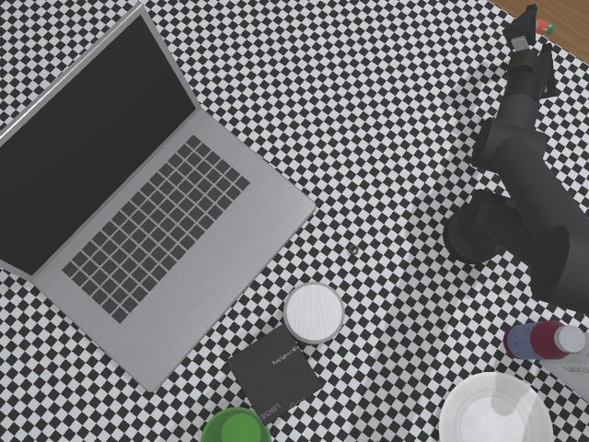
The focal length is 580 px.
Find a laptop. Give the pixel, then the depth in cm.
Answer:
(137,203), 81.5 cm

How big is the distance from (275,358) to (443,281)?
32.4 cm

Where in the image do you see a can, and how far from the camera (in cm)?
(313,313), 68.9 cm

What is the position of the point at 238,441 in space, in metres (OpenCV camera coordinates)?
(-0.073, 0.288, 0.754)

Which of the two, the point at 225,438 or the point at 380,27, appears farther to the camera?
the point at 380,27

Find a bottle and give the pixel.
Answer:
[543, 341]

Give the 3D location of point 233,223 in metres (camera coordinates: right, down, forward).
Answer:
(-0.086, 0.003, 0.812)

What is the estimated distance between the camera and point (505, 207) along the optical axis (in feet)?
2.183

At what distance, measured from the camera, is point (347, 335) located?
0.792m

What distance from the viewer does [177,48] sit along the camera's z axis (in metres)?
0.886

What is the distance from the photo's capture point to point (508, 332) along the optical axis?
30.91 inches

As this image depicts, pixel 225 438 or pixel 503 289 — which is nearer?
pixel 225 438

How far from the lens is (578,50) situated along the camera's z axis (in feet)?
5.604

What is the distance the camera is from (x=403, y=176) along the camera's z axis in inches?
33.35

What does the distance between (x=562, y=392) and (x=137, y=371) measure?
0.572 metres

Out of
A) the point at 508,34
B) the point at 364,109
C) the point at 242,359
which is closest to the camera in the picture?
the point at 242,359

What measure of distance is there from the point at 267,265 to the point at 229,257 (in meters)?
0.054

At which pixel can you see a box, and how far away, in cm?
(274, 374), 58.6 cm

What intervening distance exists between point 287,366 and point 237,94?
0.449m

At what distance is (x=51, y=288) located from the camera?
785mm

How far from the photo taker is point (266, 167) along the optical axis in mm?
833
